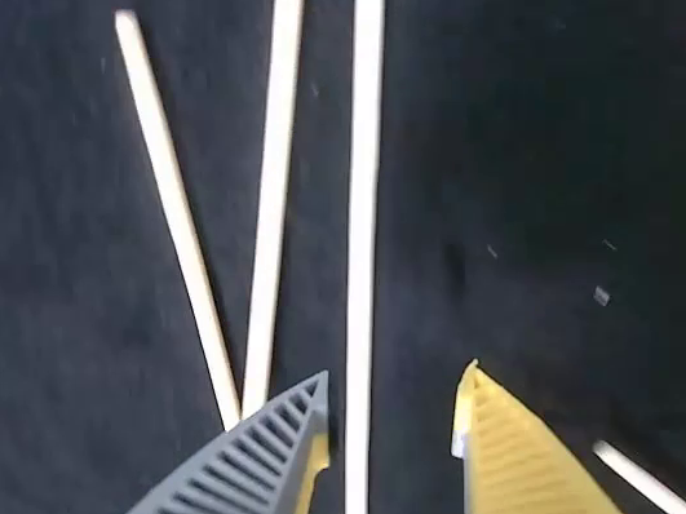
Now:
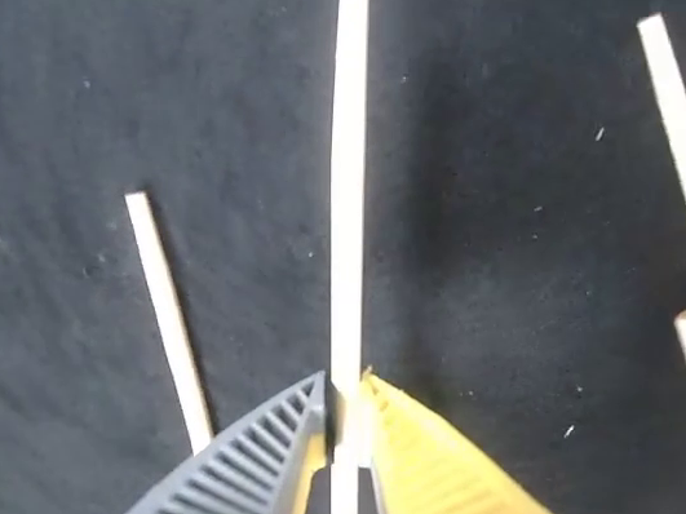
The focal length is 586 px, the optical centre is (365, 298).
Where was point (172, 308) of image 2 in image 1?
[169, 158]
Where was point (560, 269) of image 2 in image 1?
[591, 94]
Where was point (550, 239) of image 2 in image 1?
[580, 58]
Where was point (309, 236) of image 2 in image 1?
[314, 66]
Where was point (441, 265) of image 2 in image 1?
[459, 95]
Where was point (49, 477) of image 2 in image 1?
[46, 366]
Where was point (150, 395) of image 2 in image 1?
[150, 265]
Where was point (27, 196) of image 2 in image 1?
[13, 31]
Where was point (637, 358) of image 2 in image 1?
[678, 201]
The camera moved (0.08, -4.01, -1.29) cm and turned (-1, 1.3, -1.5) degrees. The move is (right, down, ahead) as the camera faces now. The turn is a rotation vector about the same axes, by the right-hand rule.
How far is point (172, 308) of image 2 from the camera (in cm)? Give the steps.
Same point in image 1: (169, 158)
Lens distortion: small
With the camera's turn undone = (169, 158) rotated by (1, -1.3, 1.5) degrees = (157, 141)
Disparity in y = 141 - 308 = -167 px
Pixels from centre = 141 - 298 = -157 px
Depth = (focal length × move down - pixels from centre × move ahead) / disparity = (586 × (-4.01) - (-157) × (-1.29)) / (-167) = (-2349.86 - 202.53) / (-167) = -2552.39 / (-167) = 15.3 cm
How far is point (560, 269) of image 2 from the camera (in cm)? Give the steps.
Same point in image 1: (591, 94)
Lens distortion: small
With the camera's turn undone = (591, 94) rotated by (1, -1.3, 1.5) degrees = (583, 90)
Disparity in y = 90 - 269 = -179 px
Pixels from centre = 90 - 298 = -208 px
Depth = (focal length × move down - pixels from centre × move ahead) / disparity = (586 × (-4.01) - (-208) × (-1.29)) / (-179) = (-2349.86 - 268.32) / (-179) = -2618.18 / (-179) = 14.6 cm
